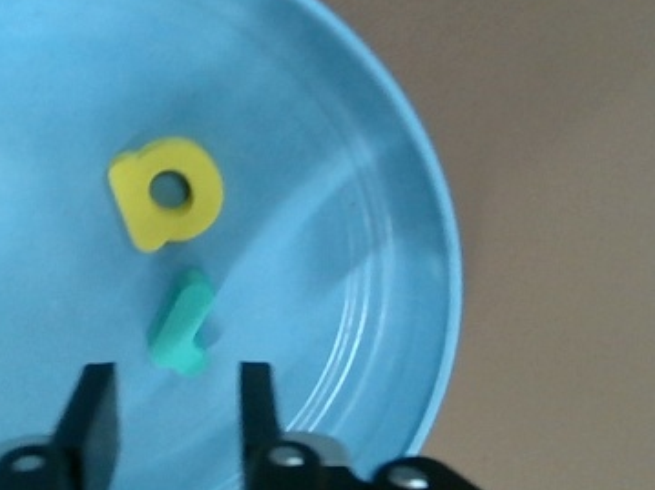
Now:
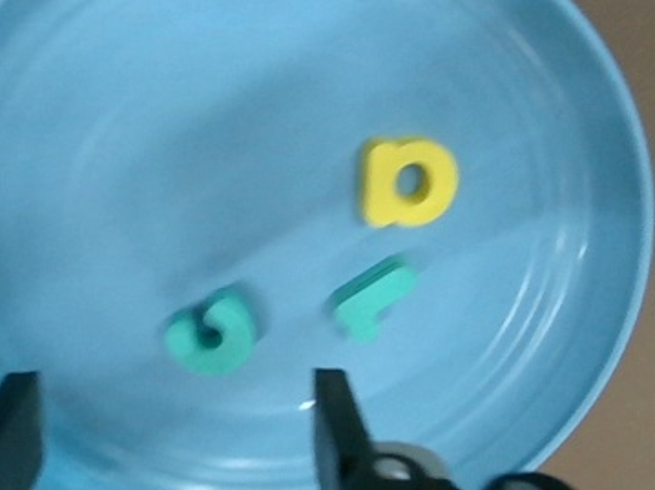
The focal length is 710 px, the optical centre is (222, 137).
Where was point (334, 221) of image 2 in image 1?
[112, 253]
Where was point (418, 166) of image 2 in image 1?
[171, 173]
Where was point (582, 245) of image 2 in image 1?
[385, 198]
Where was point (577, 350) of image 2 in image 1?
[420, 312]
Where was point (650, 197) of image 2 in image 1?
[421, 131]
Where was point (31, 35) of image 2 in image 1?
out of view
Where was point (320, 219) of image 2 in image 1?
[95, 259]
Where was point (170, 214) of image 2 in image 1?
out of view
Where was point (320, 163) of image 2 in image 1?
[68, 200]
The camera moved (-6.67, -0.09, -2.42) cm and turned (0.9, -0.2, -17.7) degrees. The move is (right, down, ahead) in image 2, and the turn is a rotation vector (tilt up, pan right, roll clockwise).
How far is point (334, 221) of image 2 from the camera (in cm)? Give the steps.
Match in image 1: (112, 253)
Lens distortion: small
Without the rotation = (112, 253) rotated by (-0.9, 0.2, 17.7) degrees = (82, 226)
Disparity in x = 82 - 334 = -252 px
Pixels from centre = 82 - 222 = -140 px
Depth = (focal length * move right - pixels from centre * move ahead) / disparity = (710 * (-6.67) - (-140) * (-2.42)) / (-252) = (-4735.7 - 338.8) / (-252) = -5074.5 / (-252) = 20.1 cm
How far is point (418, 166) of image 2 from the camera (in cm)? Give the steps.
Match in image 1: (171, 173)
Lens distortion: small
Without the rotation = (171, 173) rotated by (-0.9, 0.2, 17.7) degrees = (163, 167)
Disparity in x = 163 - 418 = -255 px
Pixels from centre = 163 - 222 = -59 px
Depth = (focal length * move right - pixels from centre * move ahead) / disparity = (710 * (-6.67) - (-59) * (-2.42)) / (-255) = (-4735.7 - 142.78) / (-255) = -4878.48 / (-255) = 19.1 cm
